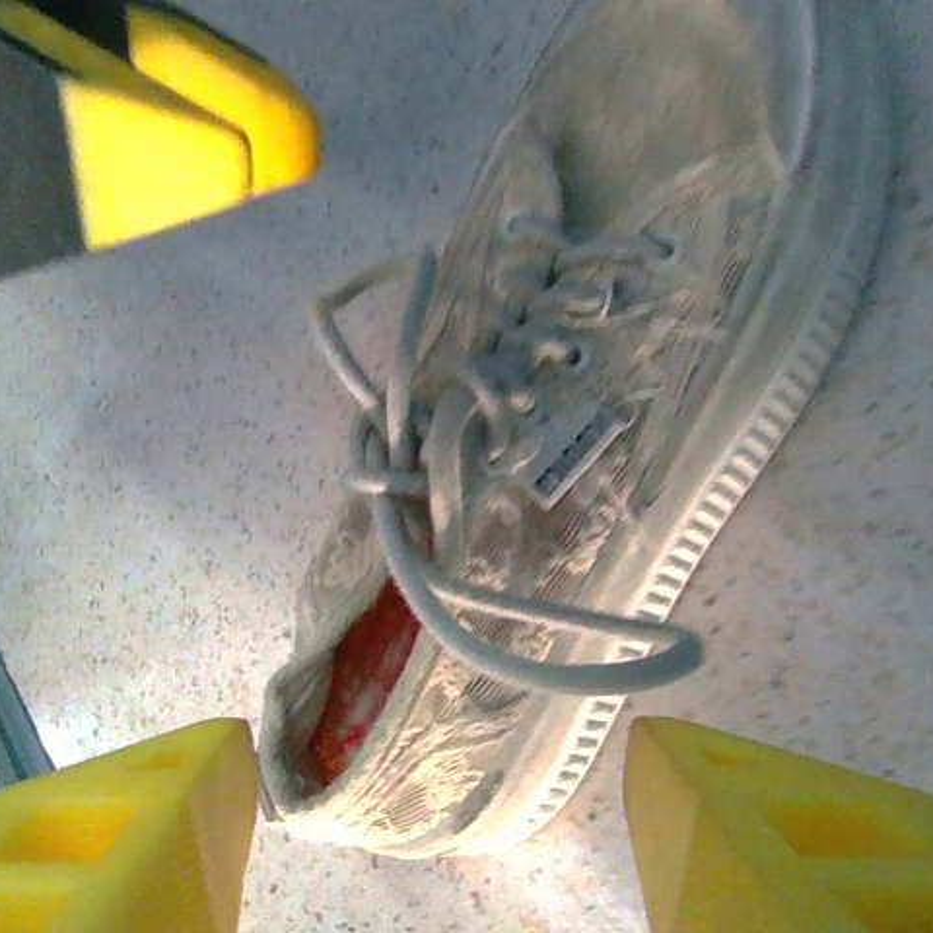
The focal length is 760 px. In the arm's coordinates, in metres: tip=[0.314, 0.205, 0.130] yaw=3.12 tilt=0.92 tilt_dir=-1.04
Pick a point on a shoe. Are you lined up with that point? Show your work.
Shoe: pixel (626, 321)
Going straight down, the gripper lands at: (710, 724)
Gap right in the picture ~ 0.005 m (measured in the arm's xy plane; from this camera angle, the point appears left of the landing spot)
Gap up in the picture ~ 0.086 m
Picture right, in the arm's axes = (cos(yaw), sin(yaw)) = (cos(3.12), sin(3.12)) = (-1.000, 0.022)
Picture up, in the arm's axes = (-sin(yaw), cos(yaw)) = (-0.022, -1.000)
Move = gap right * picture right + gap up * picture up = 0.005 * (-1.000, 0.022) + 0.086 * (-0.022, -1.000) = (-0.007, -0.086) m
Target = tip + move = (0.314, 0.205) + (-0.007, -0.086) = (0.307, 0.119) m
Length of the move = sqrt((-0.007)**2 + (-0.086)**2) = 0.086 m
Lined up (within 0.02 m)? 0.086 >= 0.02, so no
